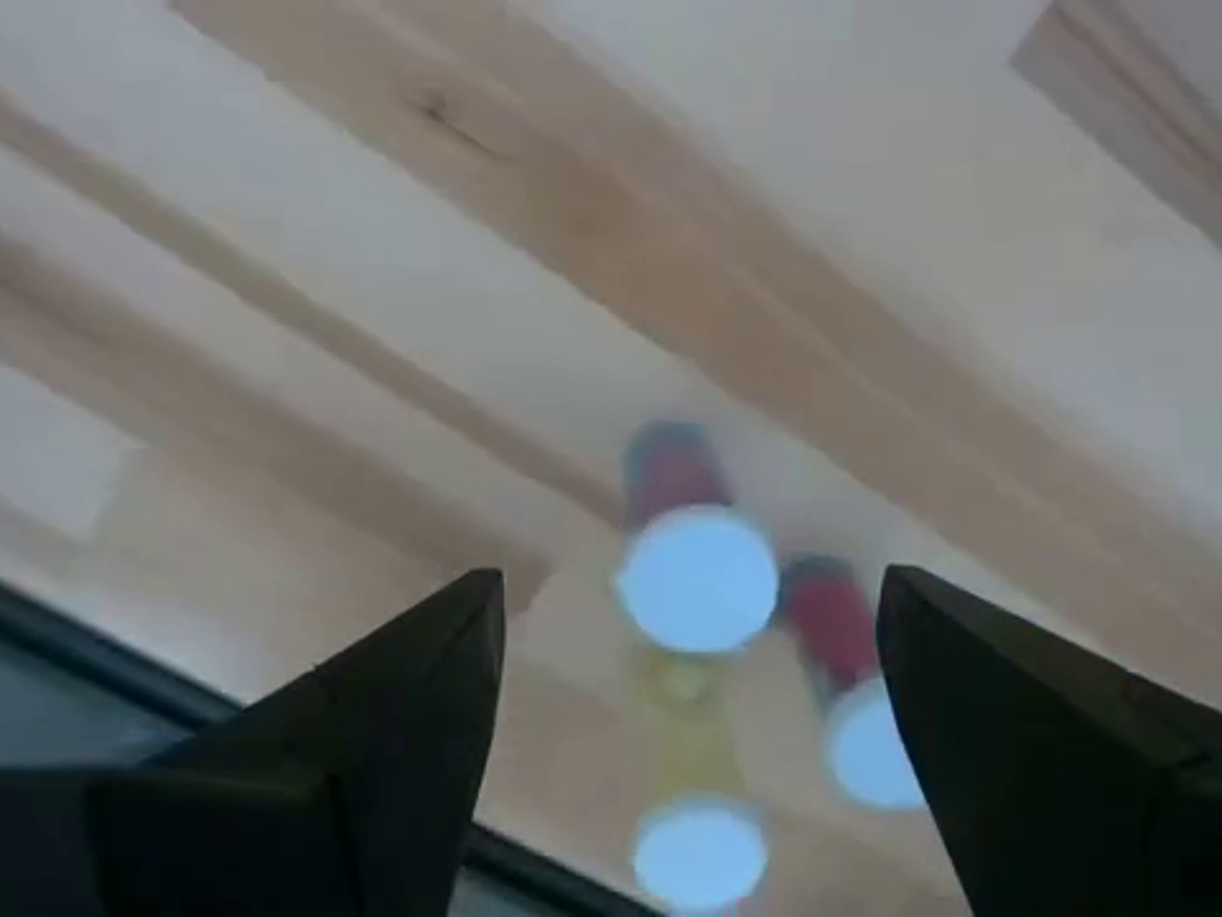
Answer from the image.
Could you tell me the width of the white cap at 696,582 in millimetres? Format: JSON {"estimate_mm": 27}
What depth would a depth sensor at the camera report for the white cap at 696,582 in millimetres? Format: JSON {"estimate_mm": 142}
